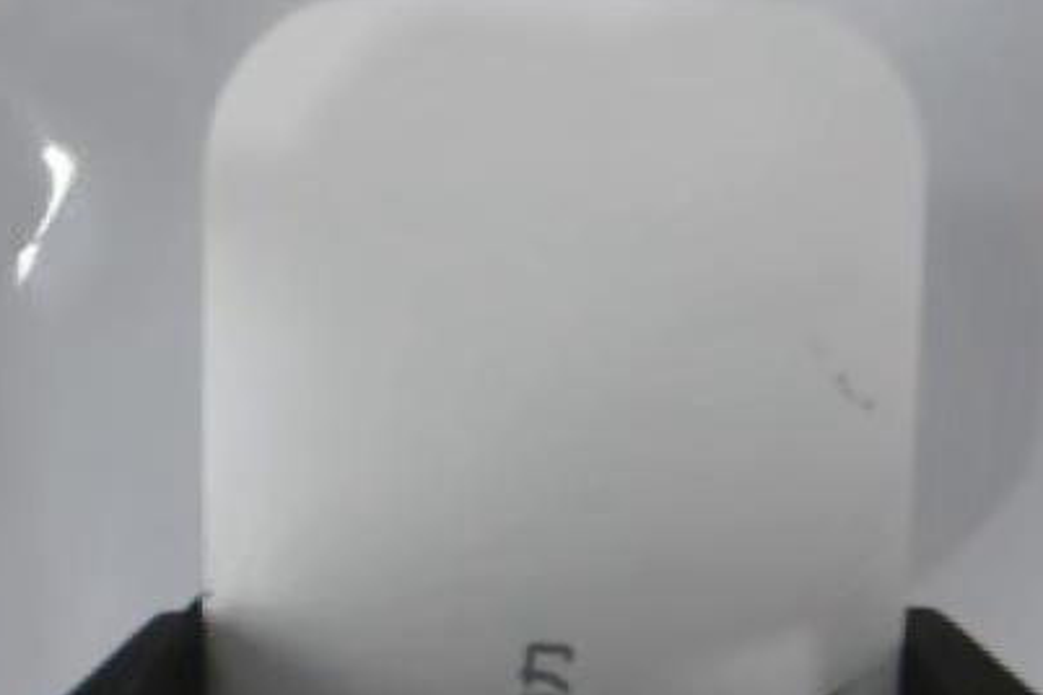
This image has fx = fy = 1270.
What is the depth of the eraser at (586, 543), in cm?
10.5
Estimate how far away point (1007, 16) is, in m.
0.20
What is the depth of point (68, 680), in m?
0.23
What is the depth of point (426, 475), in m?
0.10
